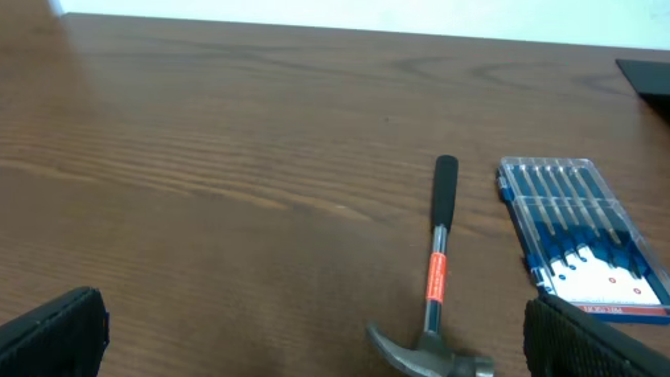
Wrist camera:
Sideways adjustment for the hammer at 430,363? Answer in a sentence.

The sideways correction needed to align the end effector with the hammer at 430,363 is 5.6 centimetres to the right.

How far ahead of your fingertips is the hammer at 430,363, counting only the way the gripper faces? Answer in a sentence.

The gripper's remaining advance to be level with the hammer at 430,363 is 7.6 centimetres.

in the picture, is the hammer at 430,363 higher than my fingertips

No.

